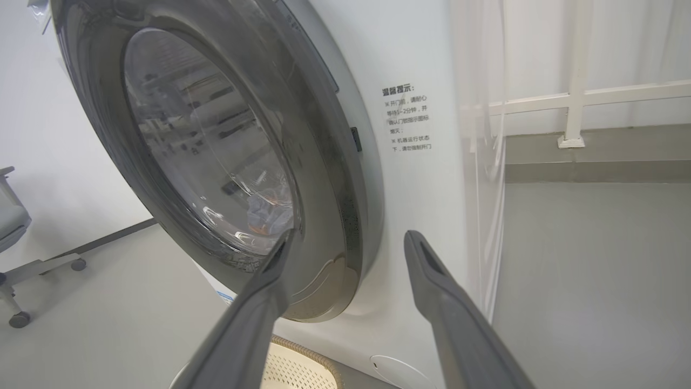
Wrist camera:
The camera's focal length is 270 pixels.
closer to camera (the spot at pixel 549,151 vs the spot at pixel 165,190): the spot at pixel 165,190
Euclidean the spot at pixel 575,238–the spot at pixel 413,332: 55.5 cm
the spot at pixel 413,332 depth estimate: 26.9 cm
